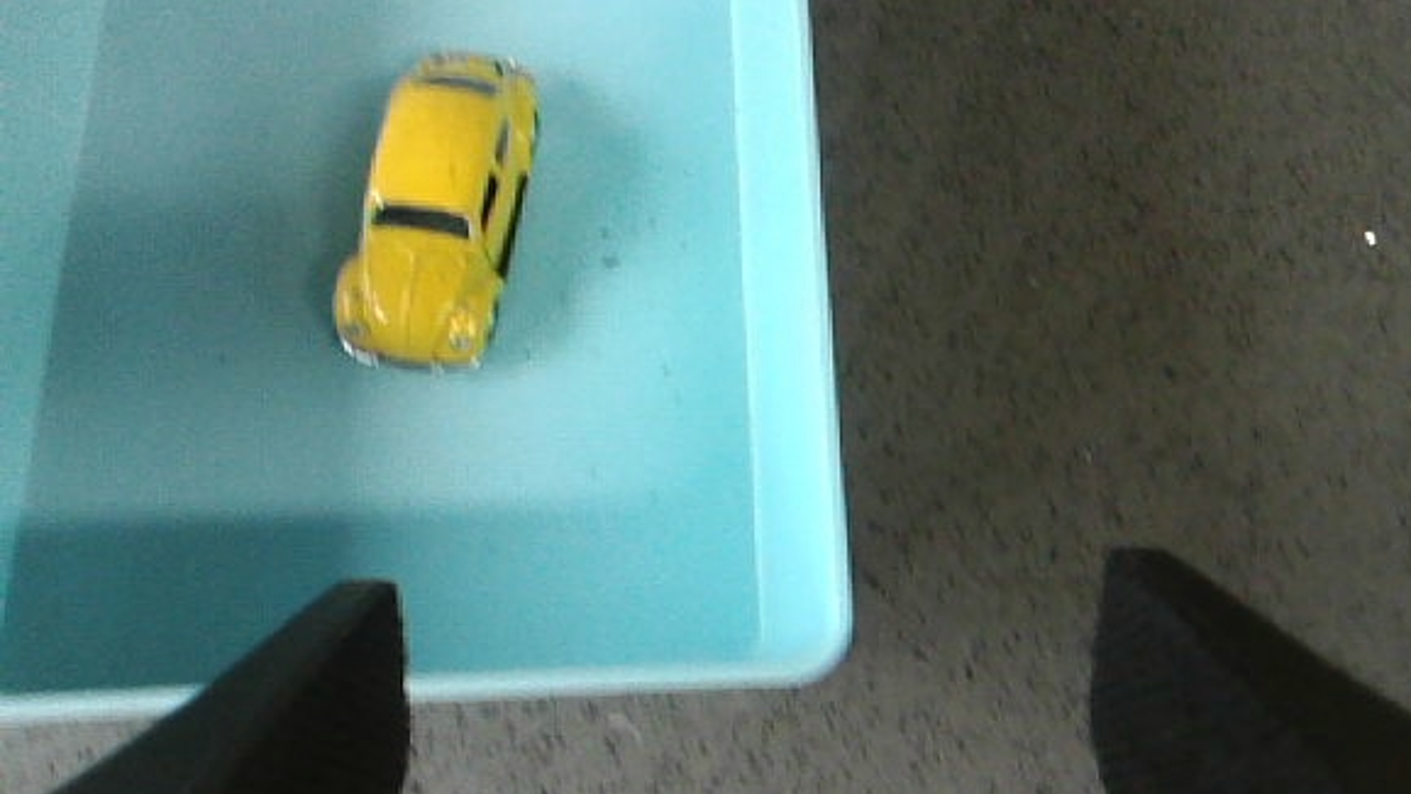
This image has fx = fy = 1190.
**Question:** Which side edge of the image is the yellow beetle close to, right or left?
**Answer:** left

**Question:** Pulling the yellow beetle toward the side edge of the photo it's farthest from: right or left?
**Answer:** right

